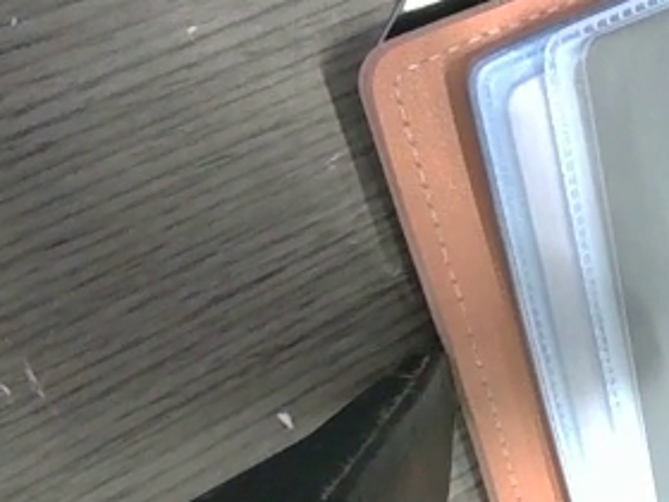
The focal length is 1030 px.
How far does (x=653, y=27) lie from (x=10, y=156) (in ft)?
0.26

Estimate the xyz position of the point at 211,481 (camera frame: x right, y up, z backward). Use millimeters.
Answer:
(-15, -31, -147)

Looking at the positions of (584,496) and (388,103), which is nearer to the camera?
(388,103)

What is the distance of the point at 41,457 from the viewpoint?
0.14 metres

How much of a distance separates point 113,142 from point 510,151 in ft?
0.16

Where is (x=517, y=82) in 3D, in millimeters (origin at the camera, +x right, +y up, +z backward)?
(23, 22, -131)

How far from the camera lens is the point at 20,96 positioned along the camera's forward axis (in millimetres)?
122

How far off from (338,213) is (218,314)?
0.02 m

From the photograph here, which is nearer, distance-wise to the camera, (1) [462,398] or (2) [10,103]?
(2) [10,103]

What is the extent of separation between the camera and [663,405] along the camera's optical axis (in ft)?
0.52

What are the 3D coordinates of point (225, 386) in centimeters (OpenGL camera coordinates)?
(-1.3, -1.8, -14.2)

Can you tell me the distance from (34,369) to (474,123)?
0.06 meters

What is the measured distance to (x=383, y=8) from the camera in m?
0.13

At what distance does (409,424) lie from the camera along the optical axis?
0.390 ft

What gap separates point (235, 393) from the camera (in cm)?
14.3

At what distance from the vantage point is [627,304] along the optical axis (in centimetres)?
15.0

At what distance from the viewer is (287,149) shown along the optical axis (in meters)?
0.13

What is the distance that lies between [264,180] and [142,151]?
0.048 ft

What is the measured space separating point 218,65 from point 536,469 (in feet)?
0.25

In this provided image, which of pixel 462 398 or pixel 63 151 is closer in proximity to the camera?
pixel 63 151

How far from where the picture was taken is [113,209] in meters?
0.13
